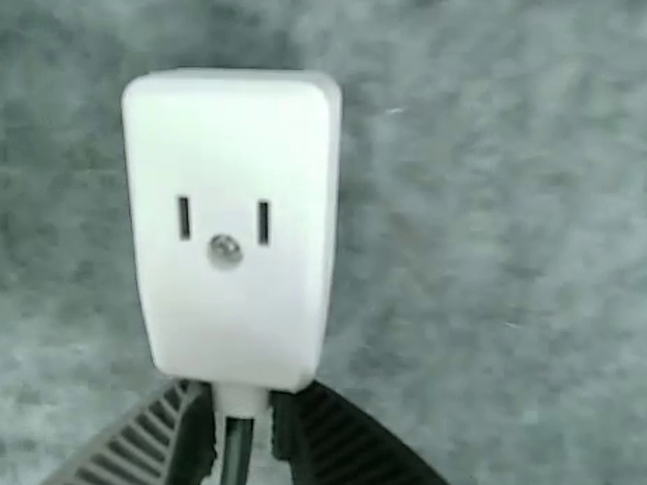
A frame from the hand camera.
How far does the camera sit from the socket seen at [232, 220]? 9 cm
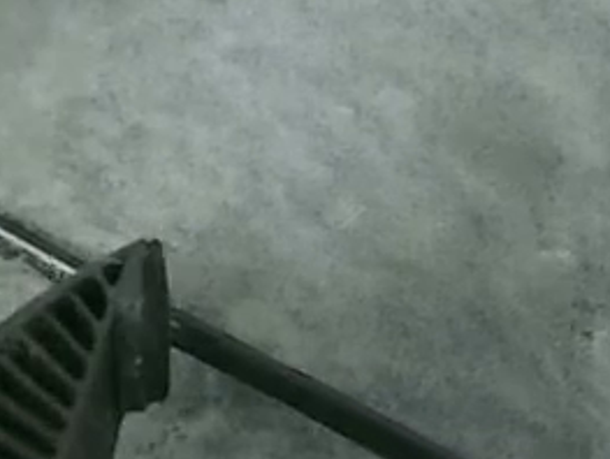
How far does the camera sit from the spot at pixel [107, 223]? 16 cm
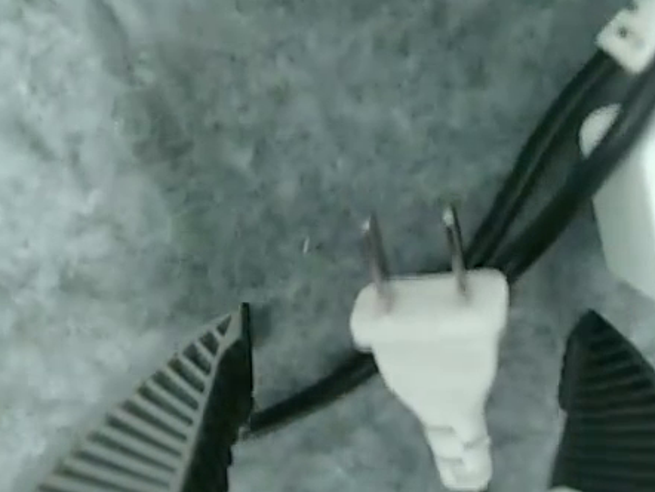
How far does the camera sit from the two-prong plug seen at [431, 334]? 11 cm
